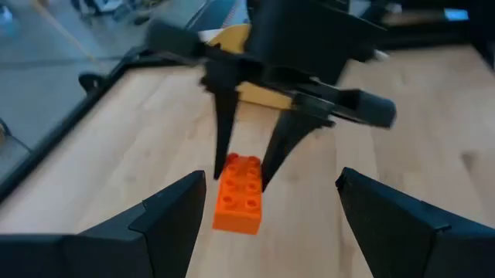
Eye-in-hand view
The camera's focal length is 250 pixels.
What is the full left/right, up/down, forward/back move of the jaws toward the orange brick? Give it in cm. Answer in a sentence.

It's 1.8 cm to the left, 4.8 cm down and 5.0 cm forward.

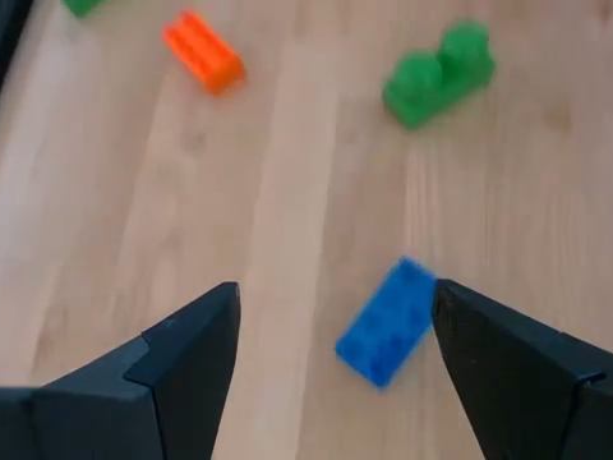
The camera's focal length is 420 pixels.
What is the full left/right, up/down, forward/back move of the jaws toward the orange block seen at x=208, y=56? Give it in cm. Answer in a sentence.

It's 7.5 cm to the left, 7.4 cm up and 22.3 cm forward.

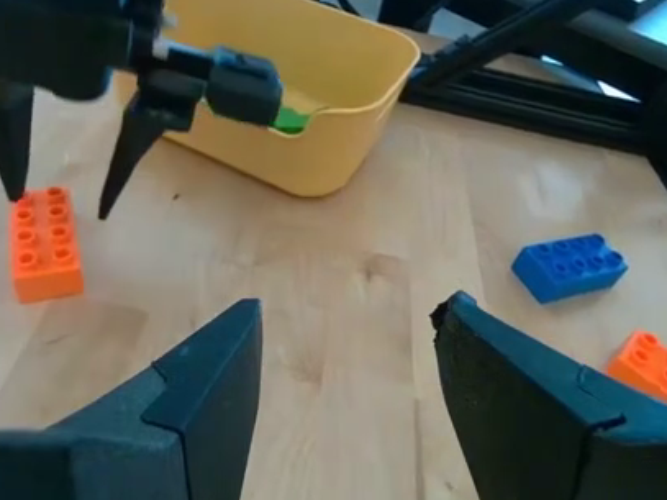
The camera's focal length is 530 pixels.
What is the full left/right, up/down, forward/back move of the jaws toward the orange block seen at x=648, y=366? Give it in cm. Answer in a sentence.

It's 17.6 cm to the right, 10.4 cm down and 14.4 cm forward.

